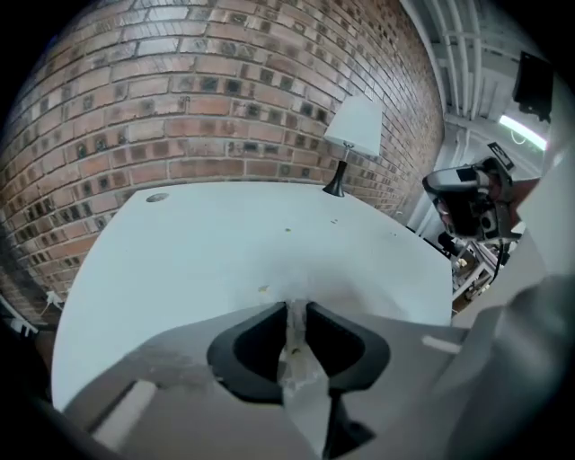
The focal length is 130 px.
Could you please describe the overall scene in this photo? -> A wide-angle view looks across a mostly bare white table, with a lamp standing towards its far side and a brick wall behind it. Dark gripper fingers are visible at the bottom, and on the right there is a dark device in front of a room with a bright ceiling light.
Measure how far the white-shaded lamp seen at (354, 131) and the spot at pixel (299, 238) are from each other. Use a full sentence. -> Between the white-shaded lamp seen at (354, 131) and the spot at pixel (299, 238), the distance is 39.7 cm.
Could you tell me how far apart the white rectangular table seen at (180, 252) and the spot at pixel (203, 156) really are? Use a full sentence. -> Taking depth into account, the white rectangular table seen at (180, 252) and the spot at pixel (203, 156) are 33.3 cm apart.
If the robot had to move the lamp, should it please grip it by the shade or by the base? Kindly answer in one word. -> Base
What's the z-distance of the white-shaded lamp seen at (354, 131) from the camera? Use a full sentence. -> Seen from the camera, the white-shaded lamp seen at (354, 131) lies at a depth of 34.7 cm.
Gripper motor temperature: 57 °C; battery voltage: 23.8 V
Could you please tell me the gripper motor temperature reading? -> The gripper motor temperature is 57 °C.
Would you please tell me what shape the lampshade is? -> A tapered cone with a flat top
